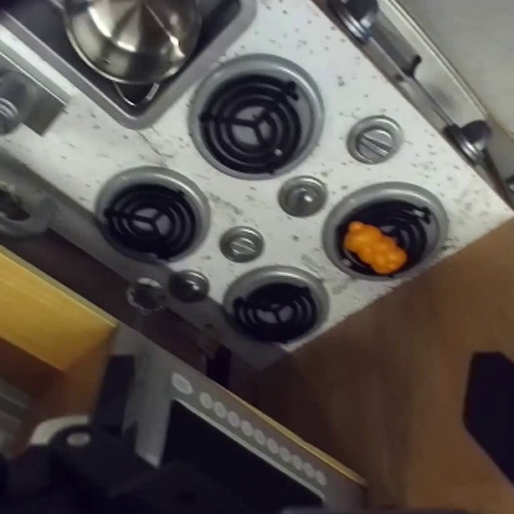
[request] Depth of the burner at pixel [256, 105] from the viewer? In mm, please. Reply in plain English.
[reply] From the lens, the burner at pixel [256, 105] is about 612 millimeters away.
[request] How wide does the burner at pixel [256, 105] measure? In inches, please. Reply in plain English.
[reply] The real-world width of the burner at pixel [256, 105] is close to 5.1 inches.
